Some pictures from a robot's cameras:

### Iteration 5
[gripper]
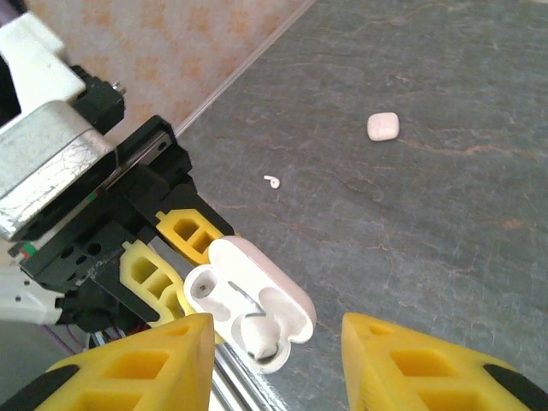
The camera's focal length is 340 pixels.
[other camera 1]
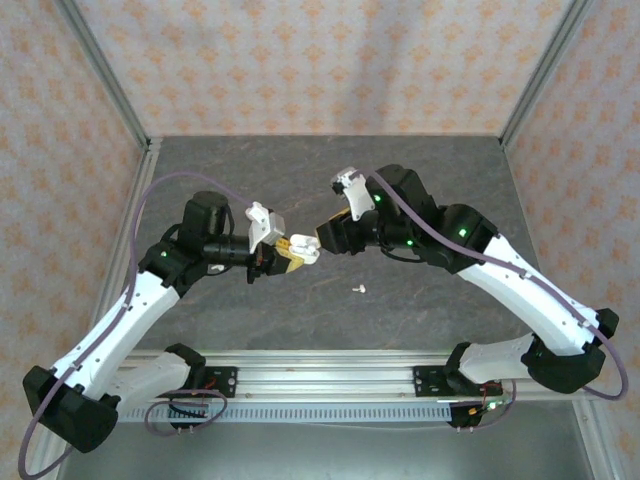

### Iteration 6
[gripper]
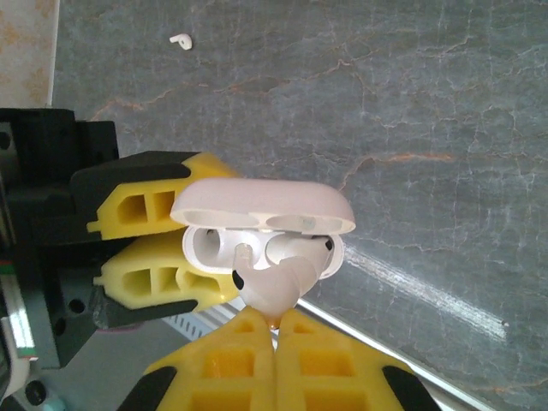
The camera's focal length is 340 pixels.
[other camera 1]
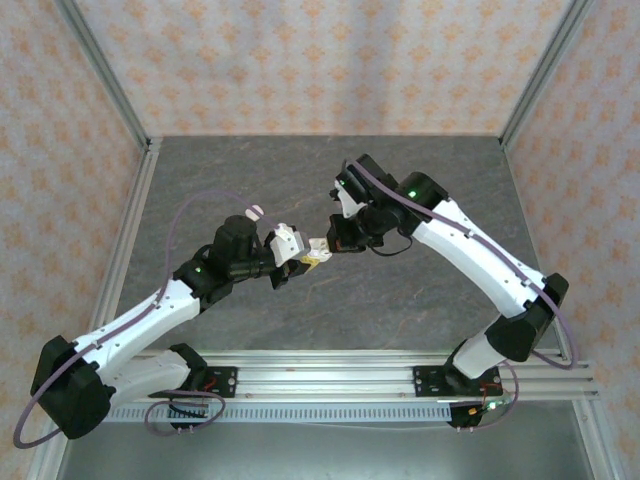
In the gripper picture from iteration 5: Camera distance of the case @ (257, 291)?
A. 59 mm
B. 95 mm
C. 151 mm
C
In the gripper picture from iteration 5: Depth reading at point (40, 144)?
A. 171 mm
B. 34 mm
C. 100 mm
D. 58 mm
C
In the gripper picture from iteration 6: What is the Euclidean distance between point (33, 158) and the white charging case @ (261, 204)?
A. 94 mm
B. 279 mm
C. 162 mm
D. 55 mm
A
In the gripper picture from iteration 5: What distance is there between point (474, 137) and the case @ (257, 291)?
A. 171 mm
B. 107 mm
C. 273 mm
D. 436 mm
D
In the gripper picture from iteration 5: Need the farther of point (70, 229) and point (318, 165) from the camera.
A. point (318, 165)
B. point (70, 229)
A
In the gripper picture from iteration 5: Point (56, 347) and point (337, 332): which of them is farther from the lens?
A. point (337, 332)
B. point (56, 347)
B
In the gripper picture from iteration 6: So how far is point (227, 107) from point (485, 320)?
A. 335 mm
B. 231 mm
A
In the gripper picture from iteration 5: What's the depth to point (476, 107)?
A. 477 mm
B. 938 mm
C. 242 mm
A
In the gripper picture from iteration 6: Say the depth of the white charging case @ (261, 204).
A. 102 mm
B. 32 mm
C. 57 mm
A
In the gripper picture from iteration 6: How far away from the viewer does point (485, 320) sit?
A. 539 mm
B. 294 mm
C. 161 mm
B
